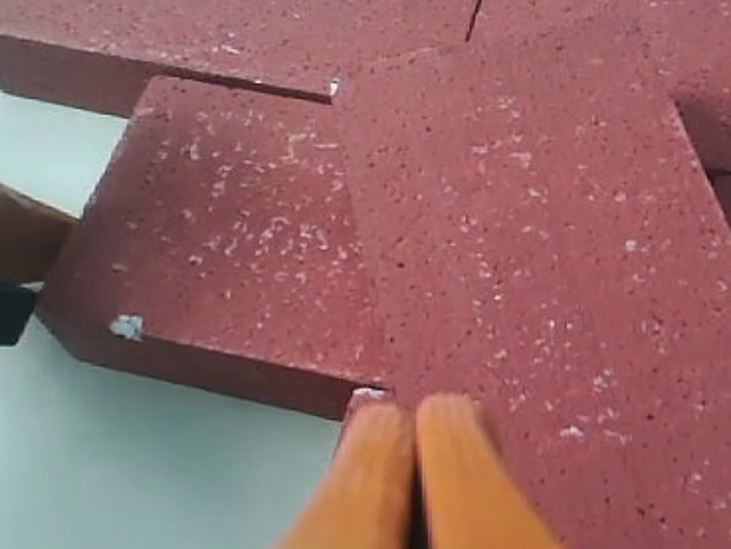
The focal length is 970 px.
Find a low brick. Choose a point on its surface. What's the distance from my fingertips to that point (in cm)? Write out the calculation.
Where the fingertips would meet: at (420, 475), depth ≈ 12.0 cm
Low brick: at (210, 268), depth ≈ 37.5 cm
Ahead = object depth - fingertip depth = 37.5 - 12.0 = 25.5 cm
Right of the fingertips ≈ -8.1 cm
Down from the fingertips ≈ -1.2 cm
Total distance = √(ahead² + right² + down²) = √(25.5² + (-8.1)² + (-1.2)²) = 26.8 cm
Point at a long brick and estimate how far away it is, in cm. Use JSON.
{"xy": [557, 266], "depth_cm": 30.9}
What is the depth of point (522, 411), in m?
0.285
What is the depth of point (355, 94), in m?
0.354
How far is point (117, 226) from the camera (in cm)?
38.8
